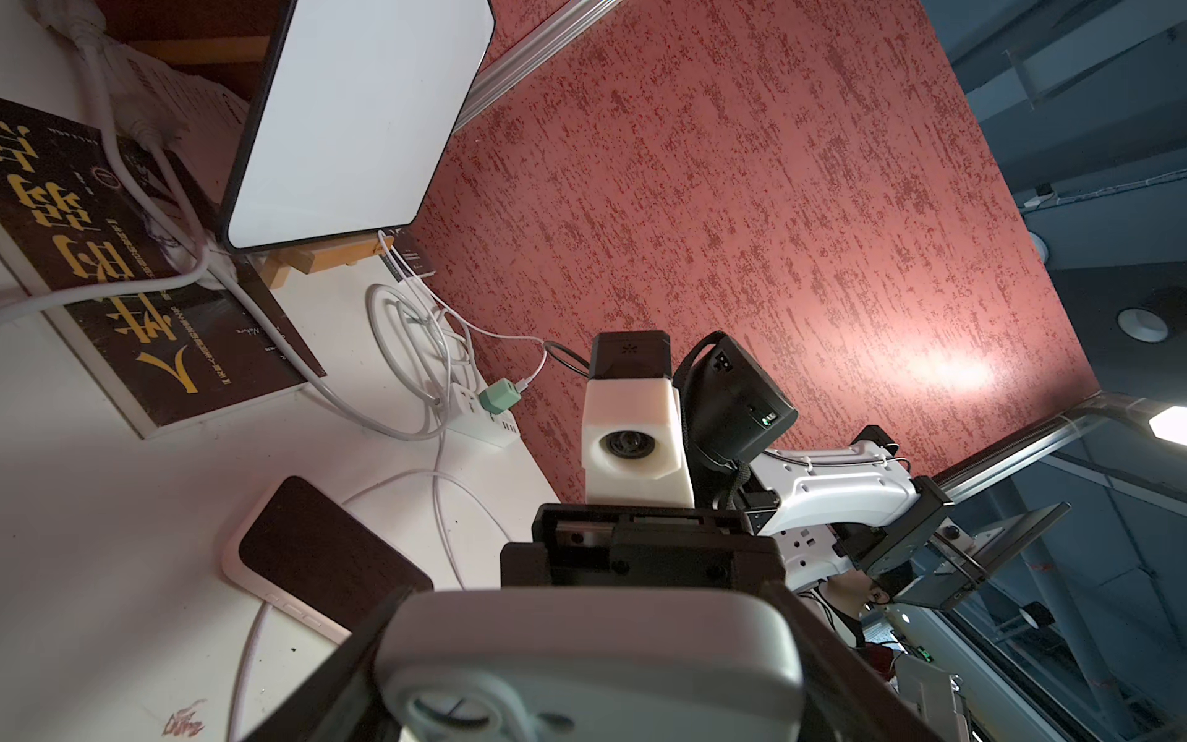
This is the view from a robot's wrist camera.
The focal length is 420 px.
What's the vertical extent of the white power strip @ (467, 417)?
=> About 30 mm.
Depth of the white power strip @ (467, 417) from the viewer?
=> About 545 mm.
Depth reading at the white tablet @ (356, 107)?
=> About 340 mm.
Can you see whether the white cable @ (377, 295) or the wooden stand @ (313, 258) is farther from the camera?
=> The white cable.
